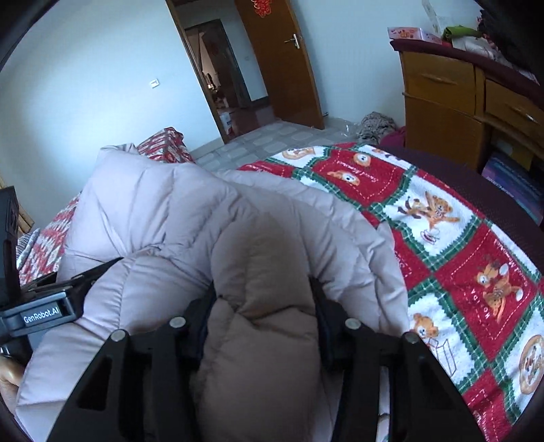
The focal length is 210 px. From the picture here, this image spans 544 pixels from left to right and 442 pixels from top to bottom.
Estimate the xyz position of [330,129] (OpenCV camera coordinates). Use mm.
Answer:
(593, -949, 1695)

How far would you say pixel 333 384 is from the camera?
0.061 m

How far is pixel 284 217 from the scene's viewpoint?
12.8 centimetres

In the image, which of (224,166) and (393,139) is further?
(224,166)

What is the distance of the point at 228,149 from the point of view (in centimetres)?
201.8

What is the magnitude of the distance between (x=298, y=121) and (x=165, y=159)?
1.853 m

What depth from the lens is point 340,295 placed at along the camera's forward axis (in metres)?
0.099

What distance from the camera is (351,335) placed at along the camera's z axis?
0.063 metres

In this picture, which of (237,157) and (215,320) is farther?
(237,157)

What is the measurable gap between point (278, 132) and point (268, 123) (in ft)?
1.538

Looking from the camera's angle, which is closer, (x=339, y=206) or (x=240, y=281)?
(x=240, y=281)

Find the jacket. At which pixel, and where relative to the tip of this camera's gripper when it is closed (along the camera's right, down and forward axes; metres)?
(153, 211), offset (-0.087, -0.052, 0.011)

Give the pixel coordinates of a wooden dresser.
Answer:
(442, 102)

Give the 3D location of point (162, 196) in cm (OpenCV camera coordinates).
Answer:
(-7.9, -2.7, 14.2)

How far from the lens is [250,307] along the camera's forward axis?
0.086m

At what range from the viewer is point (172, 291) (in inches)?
4.05

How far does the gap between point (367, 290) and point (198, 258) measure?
99mm

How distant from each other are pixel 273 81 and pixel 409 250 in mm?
2505

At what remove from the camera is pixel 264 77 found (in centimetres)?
204.3
